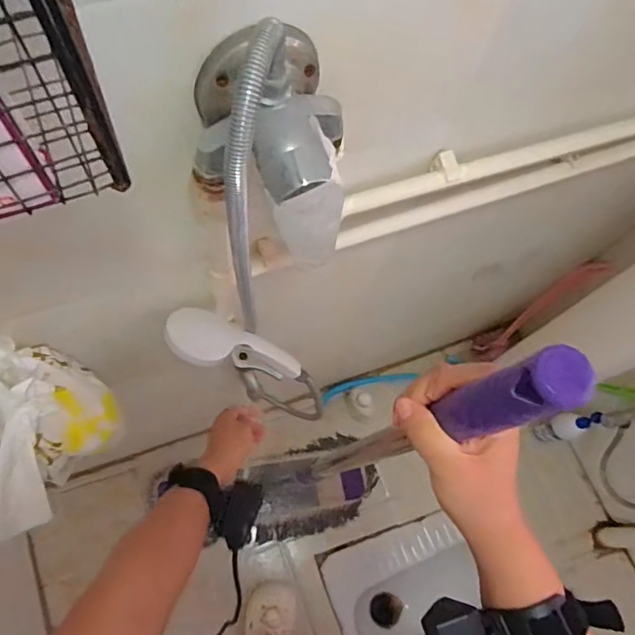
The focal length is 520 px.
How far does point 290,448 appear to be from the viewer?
136.2 cm

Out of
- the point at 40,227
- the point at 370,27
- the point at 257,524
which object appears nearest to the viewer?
the point at 370,27

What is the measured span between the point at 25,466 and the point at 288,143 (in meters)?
0.440

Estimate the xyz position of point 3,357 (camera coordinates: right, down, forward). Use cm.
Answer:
(-31.6, 4.0, 50.7)

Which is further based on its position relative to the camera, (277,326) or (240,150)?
(277,326)

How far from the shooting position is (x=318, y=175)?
0.344m

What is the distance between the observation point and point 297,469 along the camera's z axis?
4.457 ft

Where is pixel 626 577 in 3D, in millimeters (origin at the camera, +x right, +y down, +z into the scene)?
(793, 675, 1355)

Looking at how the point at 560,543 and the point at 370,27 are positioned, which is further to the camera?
the point at 560,543

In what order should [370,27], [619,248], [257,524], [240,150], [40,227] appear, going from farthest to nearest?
[257,524] > [619,248] > [40,227] > [370,27] > [240,150]

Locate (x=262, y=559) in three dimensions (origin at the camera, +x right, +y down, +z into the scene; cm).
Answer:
(-14.5, 63.4, 131.3)

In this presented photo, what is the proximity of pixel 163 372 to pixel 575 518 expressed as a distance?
3.945 feet

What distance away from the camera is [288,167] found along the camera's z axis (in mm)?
346

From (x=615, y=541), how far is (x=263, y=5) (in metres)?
1.553

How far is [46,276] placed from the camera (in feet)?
1.825

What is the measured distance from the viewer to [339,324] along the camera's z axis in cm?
101.4

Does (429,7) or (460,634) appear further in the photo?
(429,7)

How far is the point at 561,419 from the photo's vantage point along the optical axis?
1.364 meters

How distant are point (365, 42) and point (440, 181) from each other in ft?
0.590

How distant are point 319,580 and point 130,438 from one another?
62.6 cm

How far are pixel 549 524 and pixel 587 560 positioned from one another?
0.122 metres

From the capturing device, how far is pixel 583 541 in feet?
4.651

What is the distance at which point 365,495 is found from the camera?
136.7 cm
